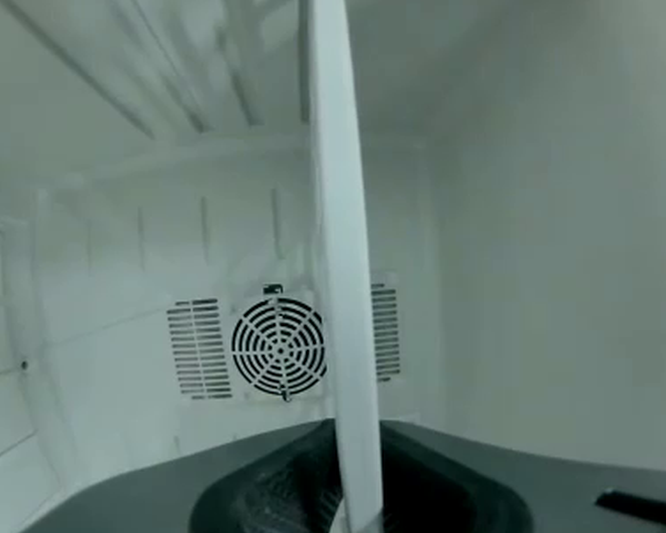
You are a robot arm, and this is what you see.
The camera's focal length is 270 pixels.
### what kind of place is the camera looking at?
a pale, box-like interior with vents in the back wall

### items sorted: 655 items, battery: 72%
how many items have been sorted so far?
655 items

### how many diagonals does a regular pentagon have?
a regular pentagon has five diagonals.

### The point located at [336, 293]: less than 10 cm from camera?
Yes.

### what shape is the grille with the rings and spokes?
round

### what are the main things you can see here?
slotted vents, a pale upright panel, dark gripper parts

